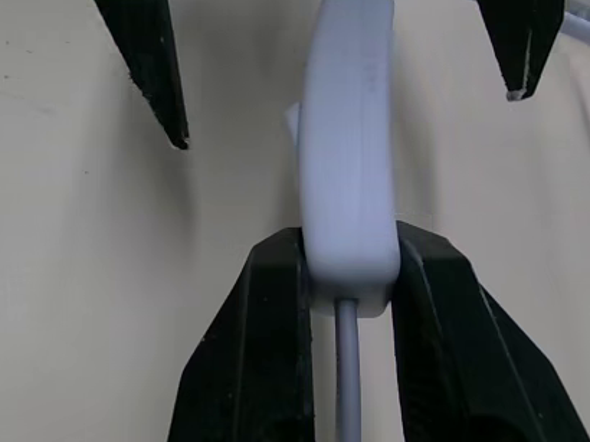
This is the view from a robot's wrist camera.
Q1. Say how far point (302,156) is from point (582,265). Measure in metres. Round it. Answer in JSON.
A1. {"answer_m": 0.16}

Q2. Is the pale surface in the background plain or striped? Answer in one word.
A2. plain

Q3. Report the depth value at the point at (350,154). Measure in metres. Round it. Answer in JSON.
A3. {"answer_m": 0.08}

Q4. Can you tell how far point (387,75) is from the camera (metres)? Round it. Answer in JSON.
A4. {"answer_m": 0.09}

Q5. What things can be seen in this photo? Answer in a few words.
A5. black gripper fingers, a white plastic object with a cord-like end, a pale surface

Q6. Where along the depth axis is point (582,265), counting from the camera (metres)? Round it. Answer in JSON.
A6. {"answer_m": 0.21}

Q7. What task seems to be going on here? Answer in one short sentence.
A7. The gripper seems to be grasping or handling a white object over a pale surface.

